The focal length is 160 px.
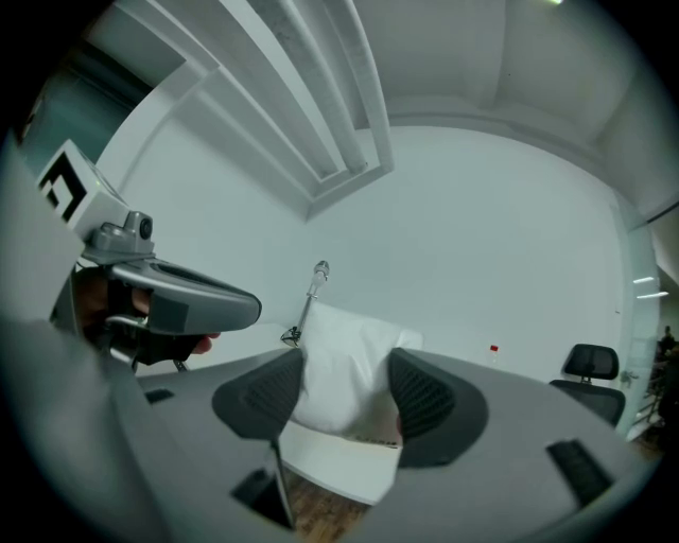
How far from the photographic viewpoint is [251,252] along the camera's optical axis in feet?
2.473

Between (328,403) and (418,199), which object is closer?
(328,403)

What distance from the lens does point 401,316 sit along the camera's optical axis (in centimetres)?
71.8

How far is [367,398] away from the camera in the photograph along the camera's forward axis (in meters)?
0.082

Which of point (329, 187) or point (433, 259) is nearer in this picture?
point (433, 259)

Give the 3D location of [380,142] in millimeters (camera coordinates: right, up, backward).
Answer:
(205, 695, -732)

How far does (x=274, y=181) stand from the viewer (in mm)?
791

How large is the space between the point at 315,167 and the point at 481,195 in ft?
3.532

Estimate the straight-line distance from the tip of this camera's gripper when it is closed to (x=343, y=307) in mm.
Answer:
744

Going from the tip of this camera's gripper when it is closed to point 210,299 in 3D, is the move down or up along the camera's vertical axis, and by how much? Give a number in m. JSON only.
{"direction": "up", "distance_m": 0.035}

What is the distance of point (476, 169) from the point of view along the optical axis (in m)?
0.700

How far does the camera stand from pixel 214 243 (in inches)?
22.88

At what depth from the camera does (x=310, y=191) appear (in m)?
1.053

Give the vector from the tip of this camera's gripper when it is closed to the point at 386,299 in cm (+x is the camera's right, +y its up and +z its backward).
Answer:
(22.1, -9.5, -65.4)

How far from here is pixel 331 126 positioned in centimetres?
68.7

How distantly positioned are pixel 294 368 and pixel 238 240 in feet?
2.563

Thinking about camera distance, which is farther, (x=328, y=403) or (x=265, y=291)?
(x=265, y=291)

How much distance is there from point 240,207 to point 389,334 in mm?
831

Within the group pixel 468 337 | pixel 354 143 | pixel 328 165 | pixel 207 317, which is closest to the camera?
pixel 207 317

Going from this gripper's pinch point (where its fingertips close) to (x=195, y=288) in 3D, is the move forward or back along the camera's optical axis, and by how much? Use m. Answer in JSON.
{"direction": "back", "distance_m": 0.033}

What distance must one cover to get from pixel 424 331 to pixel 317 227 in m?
0.852

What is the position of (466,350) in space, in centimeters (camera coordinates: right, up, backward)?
(55.6, -36.6, -57.2)

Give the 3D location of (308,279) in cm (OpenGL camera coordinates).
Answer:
(-20.9, -6.1, -95.3)

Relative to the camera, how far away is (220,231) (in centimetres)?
59.4

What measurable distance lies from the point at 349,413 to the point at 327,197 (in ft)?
3.718

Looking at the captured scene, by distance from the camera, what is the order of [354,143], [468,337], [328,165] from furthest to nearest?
[328,165] > [354,143] > [468,337]

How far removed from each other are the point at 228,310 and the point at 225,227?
2.363ft
